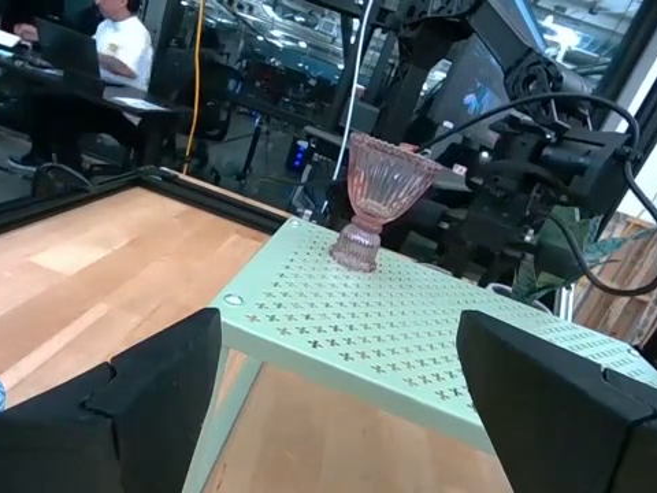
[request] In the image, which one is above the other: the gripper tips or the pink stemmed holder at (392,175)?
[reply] The pink stemmed holder at (392,175).
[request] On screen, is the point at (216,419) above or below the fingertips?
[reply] Below.
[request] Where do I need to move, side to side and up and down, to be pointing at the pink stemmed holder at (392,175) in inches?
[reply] 2.1 inches to the right, 0.1 inches up.
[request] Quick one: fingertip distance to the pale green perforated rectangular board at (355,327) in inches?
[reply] Roughly 5.3 inches.
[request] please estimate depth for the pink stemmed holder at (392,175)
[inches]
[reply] Roughly 11.5 inches.
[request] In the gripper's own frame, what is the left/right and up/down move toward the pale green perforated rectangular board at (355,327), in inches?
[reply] 0.8 inches to the right, 2.6 inches down.
